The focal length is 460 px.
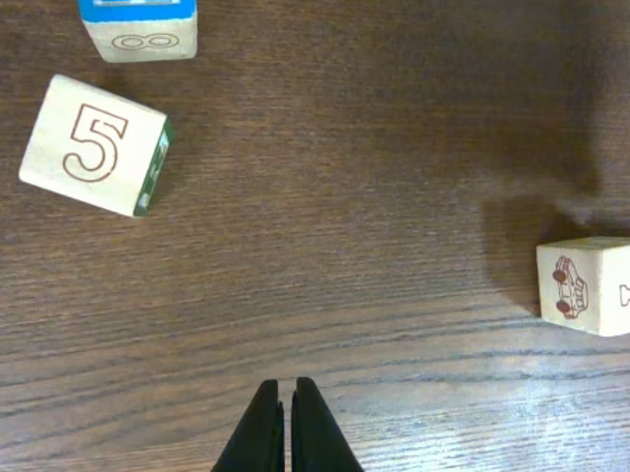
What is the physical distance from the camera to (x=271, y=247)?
6.31 inches

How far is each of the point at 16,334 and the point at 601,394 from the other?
8.99 inches

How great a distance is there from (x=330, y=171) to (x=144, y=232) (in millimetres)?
68

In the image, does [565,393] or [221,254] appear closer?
[221,254]

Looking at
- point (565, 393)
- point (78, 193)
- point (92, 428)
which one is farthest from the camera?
point (565, 393)

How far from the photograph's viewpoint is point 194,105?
15.3 centimetres

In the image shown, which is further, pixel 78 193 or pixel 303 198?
pixel 303 198

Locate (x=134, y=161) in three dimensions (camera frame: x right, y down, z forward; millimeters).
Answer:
(-48, -20, 120)

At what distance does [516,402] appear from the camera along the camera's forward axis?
187mm

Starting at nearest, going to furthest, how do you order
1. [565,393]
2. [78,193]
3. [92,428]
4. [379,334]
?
[78,193] < [92,428] < [379,334] < [565,393]

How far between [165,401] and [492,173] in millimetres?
149

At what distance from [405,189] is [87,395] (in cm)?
13.3

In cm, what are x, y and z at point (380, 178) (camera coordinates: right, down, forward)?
(2.4, -2.1, 17.0)

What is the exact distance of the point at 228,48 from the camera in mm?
156

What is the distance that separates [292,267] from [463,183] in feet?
0.244

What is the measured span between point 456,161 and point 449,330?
6.5 centimetres

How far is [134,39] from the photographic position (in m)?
0.130

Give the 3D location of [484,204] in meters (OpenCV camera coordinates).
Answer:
(0.066, -0.012, 0.181)

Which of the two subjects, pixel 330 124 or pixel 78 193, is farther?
pixel 330 124

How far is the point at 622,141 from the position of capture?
0.197 meters

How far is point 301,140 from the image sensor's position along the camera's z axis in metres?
0.162

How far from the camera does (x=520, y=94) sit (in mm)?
185

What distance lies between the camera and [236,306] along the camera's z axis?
0.158 metres
